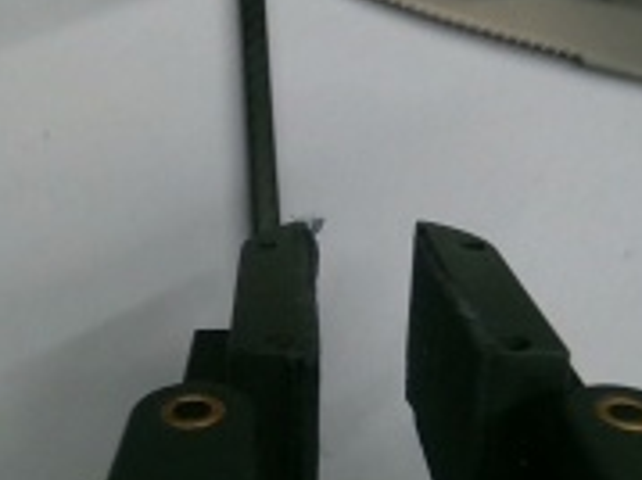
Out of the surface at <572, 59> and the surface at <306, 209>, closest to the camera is the surface at <306, 209>.
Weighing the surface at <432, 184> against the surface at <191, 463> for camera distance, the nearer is the surface at <191, 463>.
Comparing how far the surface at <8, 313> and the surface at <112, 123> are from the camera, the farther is the surface at <112, 123>.
